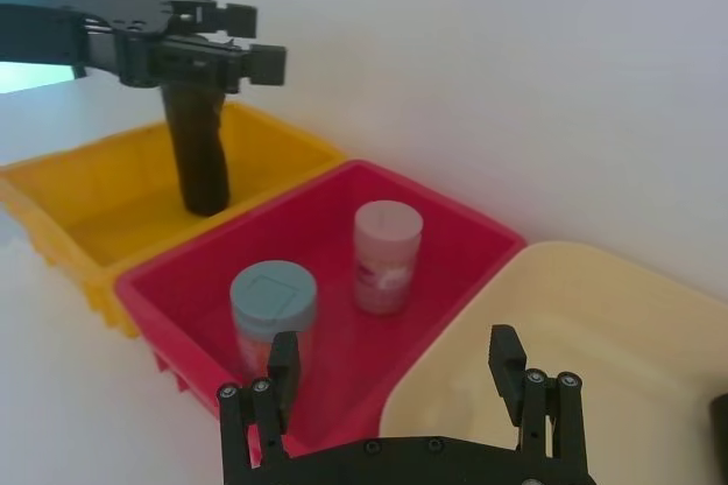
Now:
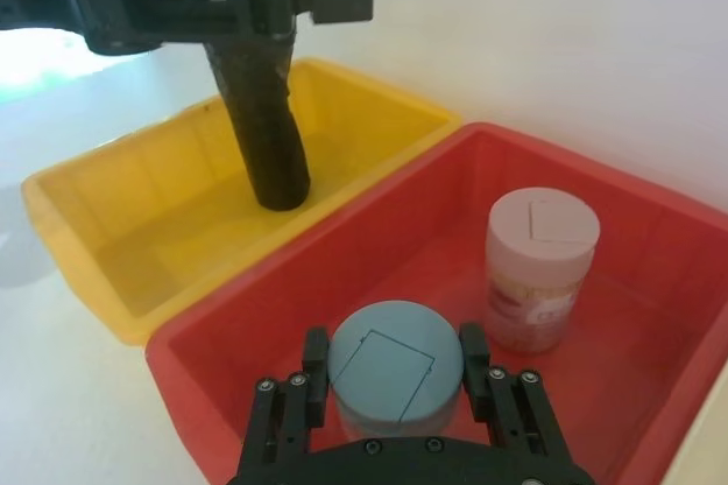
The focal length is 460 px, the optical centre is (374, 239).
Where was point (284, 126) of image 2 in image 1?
[215, 149]
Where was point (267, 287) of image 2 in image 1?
[201, 255]
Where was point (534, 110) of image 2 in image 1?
[398, 155]
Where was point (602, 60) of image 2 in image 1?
[438, 125]
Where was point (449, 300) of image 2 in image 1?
[331, 281]
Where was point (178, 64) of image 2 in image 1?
[108, 92]
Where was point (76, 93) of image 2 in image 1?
[4, 107]
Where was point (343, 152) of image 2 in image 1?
[256, 176]
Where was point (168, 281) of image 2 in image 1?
[107, 263]
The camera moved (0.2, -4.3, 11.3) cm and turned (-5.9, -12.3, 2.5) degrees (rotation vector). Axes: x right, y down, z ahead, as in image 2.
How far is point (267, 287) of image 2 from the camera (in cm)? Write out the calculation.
In image 1: (201, 255)
Lens distortion: small
Without the rotation = (201, 255) rotated by (5.9, 12.3, -2.5) degrees = (307, 213)
Parallax in y = 213 − 287 = -74 px
Pixels from centre = 213 − 239 = -26 px
Depth = (focal length × move down − pixels from centre × move ahead) ÷ parallax = (460 × (-4.3) − (-26) × 11.3) ÷ (-74) = (-1978 − (-293.8)) ÷ (-74) = -1684.2 ÷ (-74) = 22.8 cm
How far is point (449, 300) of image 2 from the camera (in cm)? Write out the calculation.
In image 1: (331, 281)
Lens distortion: small
Without the rotation = (331, 281) rotated by (5.9, 12.3, -2.5) degrees = (431, 233)
Parallax in y = 233 − 300 = -67 px
Pixels from centre = 233 − 239 = -6 px
Depth = (focal length × move down − pixels from centre × move ahead) ÷ parallax = (460 × (-4.3) − (-6) × 11.3) ÷ (-67) = (-1978 − (-67.8)) ÷ (-67) = -1910.2 ÷ (-67) = 28.5 cm
